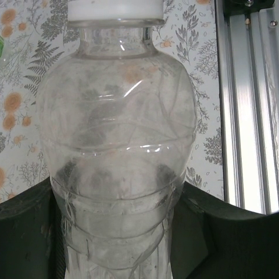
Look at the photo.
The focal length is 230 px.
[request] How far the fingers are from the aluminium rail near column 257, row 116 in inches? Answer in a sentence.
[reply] Right now, the aluminium rail near column 257, row 116 is 10.4 in from the gripper tips.
